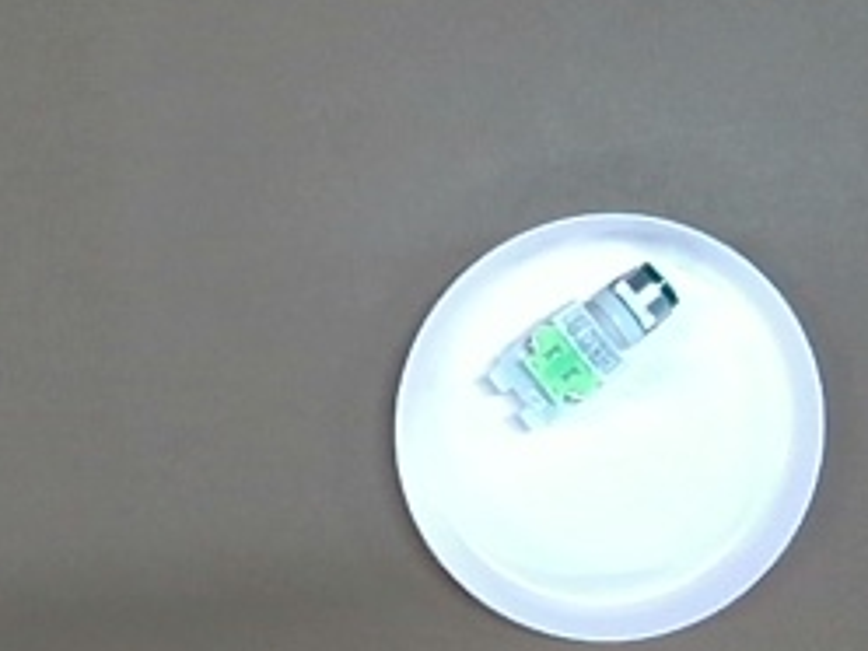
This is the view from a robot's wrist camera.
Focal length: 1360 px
- Width of the pink plate please. Tell me briefly.
- 18.6 cm wide.
